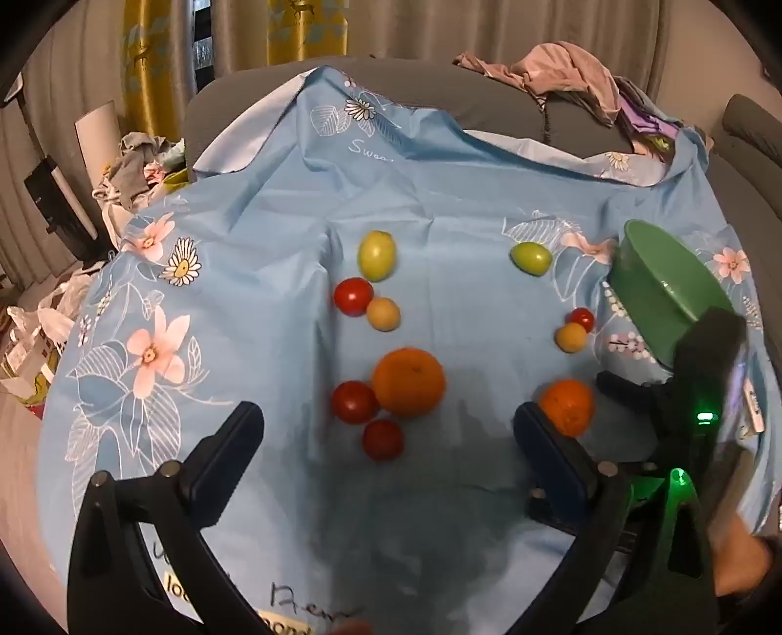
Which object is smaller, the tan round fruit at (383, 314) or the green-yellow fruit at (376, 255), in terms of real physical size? tan round fruit
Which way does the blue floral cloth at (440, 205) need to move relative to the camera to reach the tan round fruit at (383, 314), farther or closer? closer
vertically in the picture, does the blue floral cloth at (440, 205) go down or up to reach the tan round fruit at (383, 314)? down
